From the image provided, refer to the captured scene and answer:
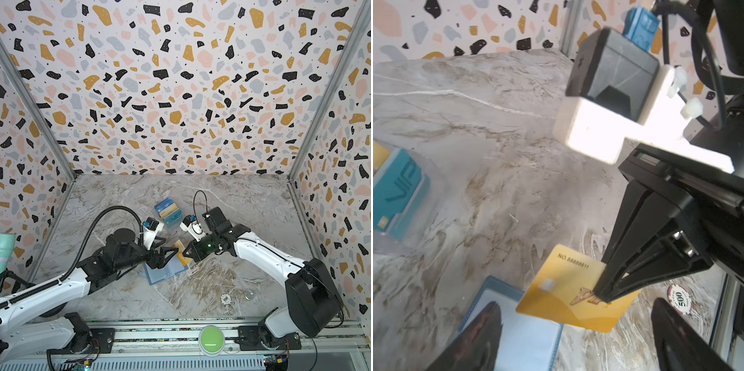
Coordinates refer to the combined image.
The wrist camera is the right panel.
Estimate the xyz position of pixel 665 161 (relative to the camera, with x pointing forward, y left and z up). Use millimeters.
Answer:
(134, -72, 15)

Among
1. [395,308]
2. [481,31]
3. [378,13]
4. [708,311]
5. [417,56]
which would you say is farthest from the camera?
[481,31]

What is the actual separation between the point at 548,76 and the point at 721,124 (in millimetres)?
537

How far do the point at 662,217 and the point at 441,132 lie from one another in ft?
1.212

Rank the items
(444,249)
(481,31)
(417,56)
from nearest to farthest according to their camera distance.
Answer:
(444,249)
(417,56)
(481,31)

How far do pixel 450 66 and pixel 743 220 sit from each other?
0.566 metres

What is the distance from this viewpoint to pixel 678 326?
6.9 cm

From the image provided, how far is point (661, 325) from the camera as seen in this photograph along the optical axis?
0.078m

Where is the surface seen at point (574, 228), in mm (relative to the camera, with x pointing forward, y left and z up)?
(322, -27, -64)

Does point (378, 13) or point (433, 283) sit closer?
point (433, 283)

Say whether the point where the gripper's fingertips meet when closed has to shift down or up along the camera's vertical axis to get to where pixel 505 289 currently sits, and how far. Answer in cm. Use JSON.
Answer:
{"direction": "down", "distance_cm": 5.9}

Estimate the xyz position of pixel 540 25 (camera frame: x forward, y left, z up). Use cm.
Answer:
(64.6, 4.7, 44.3)

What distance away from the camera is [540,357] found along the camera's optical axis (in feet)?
0.695

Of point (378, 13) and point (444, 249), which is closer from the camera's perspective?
point (444, 249)

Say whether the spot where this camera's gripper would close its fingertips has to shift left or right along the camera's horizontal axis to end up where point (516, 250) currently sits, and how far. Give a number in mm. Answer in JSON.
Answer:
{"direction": "left", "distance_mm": 62}

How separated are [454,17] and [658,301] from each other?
24.41 inches

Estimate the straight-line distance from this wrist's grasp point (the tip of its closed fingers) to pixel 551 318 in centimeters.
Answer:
6.3

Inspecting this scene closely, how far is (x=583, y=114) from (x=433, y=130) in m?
0.357

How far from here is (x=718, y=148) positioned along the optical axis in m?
0.119

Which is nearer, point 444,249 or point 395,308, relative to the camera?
point 395,308

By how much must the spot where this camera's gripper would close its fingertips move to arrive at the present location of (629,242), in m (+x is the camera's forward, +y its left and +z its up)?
(0.038, -0.038, 0.021)

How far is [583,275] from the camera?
0.139 metres

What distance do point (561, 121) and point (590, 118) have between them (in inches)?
0.58

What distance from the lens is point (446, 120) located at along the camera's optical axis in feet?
1.270

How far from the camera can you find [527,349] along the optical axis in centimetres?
21.3

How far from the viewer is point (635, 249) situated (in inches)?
4.84

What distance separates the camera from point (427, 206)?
28.0cm
